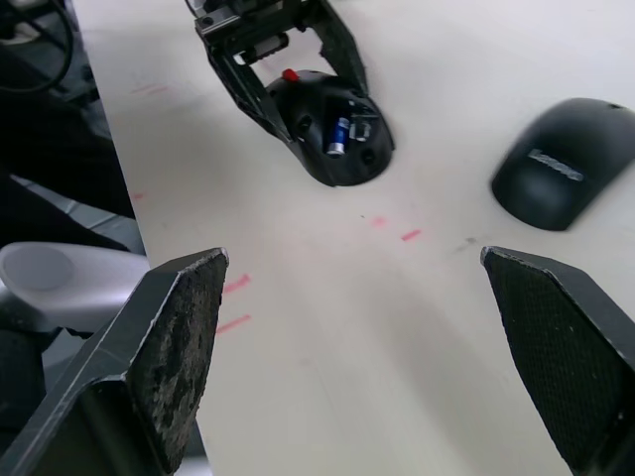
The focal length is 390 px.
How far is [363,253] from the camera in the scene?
20.2cm

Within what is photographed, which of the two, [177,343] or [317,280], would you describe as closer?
[177,343]

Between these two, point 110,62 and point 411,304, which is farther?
point 110,62

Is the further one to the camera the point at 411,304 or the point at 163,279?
the point at 411,304

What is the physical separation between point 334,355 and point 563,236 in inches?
5.27

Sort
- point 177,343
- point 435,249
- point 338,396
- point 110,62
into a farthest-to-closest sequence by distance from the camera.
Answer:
1. point 110,62
2. point 435,249
3. point 338,396
4. point 177,343

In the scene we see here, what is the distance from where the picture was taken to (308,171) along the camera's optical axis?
23.7 cm

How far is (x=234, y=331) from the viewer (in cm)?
18.2

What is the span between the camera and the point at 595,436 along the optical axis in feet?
0.204

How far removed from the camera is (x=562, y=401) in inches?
2.77

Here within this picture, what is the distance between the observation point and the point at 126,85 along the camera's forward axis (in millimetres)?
308

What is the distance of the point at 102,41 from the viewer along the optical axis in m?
0.350

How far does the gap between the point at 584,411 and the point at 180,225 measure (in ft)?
0.677

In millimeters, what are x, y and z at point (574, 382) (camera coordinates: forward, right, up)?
(67, 45, -25)

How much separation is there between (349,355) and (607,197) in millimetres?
168

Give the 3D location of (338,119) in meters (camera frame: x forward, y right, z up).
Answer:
(0.231, 0.012, 0.069)

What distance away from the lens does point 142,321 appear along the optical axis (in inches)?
2.41

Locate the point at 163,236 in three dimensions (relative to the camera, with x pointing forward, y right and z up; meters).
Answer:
(0.226, -0.090, 0.000)

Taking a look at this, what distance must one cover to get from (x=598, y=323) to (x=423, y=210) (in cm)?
15.7

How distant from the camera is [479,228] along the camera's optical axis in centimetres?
20.7

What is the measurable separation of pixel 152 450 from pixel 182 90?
0.287 m

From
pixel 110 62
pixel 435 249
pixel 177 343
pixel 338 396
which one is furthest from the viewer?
pixel 110 62
